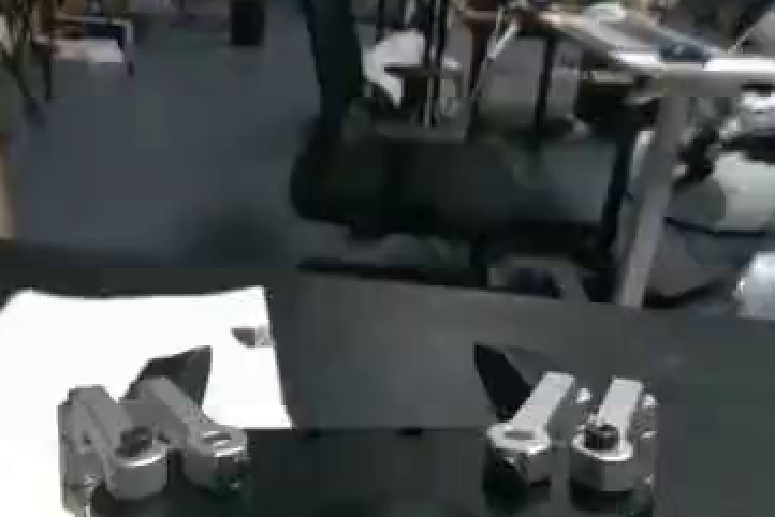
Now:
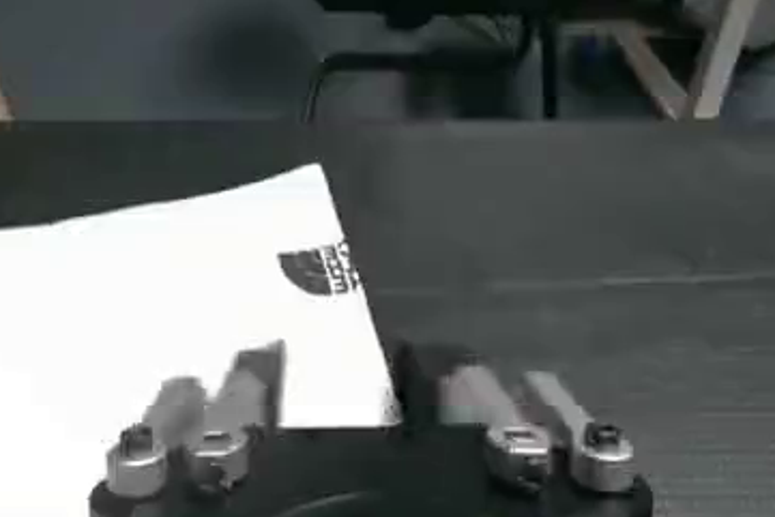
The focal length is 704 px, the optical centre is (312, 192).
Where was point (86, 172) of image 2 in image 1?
[136, 271]
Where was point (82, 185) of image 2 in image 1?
[134, 277]
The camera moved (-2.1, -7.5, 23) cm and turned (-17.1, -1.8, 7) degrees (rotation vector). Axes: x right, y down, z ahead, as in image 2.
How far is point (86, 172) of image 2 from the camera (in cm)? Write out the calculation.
Same point in image 1: (136, 271)
Lens distortion: small
Without the rotation = (136, 271) rotated by (17.1, 1.8, -7) degrees = (156, 79)
Shift in y = 79 - 172 = -93 px
Pixels from centre = 79 - 192 = -113 px
Depth = (focal length * move down - pixels from centre * move ahead) / shift = (704 * (-7.5) - (-113) * 23) / (-93) = (-5280 - (-2599)) / (-93) = -2681 / (-93) = 28.8 cm
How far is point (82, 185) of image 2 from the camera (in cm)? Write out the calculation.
Same point in image 1: (134, 277)
Lens distortion: small
Without the rotation = (134, 277) rotated by (17.1, 1.8, -7) degrees = (155, 86)
Shift in y = 86 - 185 = -99 px
Pixels from centre = 86 - 192 = -106 px
Depth = (focal length * move down - pixels from centre * move ahead) / shift = (704 * (-7.5) - (-106) * 23) / (-99) = (-5280 - (-2438)) / (-99) = -2842 / (-99) = 28.7 cm
